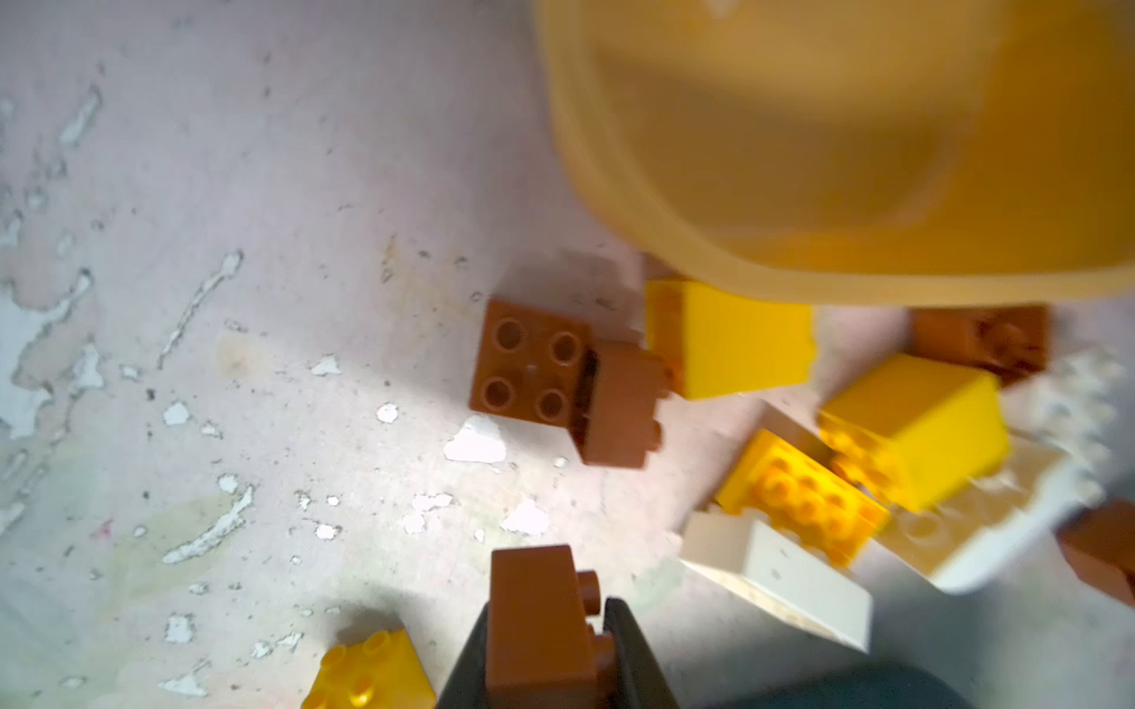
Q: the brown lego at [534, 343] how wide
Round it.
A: 1 in.
